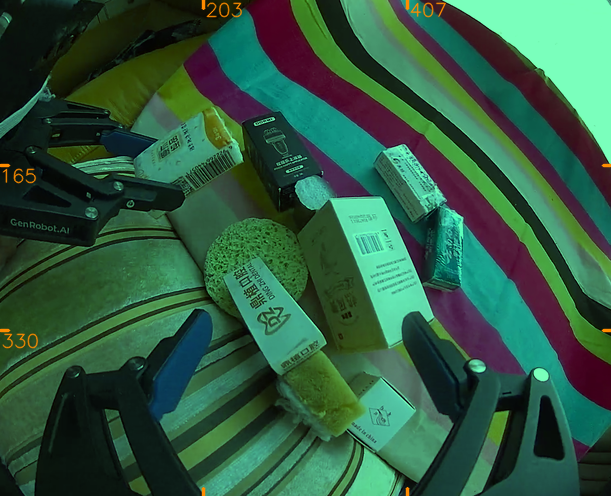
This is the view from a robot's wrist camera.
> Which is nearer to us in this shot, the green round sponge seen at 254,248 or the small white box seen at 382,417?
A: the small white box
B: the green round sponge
A
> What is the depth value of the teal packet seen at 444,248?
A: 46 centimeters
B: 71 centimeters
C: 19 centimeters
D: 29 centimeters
C
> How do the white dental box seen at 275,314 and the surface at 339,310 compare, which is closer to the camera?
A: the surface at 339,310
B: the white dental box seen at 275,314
B
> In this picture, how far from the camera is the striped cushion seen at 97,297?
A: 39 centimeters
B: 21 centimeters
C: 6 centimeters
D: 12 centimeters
D
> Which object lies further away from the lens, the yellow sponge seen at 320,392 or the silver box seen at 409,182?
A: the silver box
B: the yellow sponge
A
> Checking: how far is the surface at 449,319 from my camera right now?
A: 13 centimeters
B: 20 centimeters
B
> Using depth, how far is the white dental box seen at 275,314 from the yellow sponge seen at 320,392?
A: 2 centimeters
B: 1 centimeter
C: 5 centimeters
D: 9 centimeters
C
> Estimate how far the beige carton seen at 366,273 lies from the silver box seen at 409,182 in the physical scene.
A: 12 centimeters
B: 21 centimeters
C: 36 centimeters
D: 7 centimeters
A
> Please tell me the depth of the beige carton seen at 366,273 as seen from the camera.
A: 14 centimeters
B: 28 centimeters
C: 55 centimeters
A
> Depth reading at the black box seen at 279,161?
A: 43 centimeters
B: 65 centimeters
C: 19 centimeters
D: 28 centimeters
C
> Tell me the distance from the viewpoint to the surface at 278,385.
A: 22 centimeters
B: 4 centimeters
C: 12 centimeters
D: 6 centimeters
C
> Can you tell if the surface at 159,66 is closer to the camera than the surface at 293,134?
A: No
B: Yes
A
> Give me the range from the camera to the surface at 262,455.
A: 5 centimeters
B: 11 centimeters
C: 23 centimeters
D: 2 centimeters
B
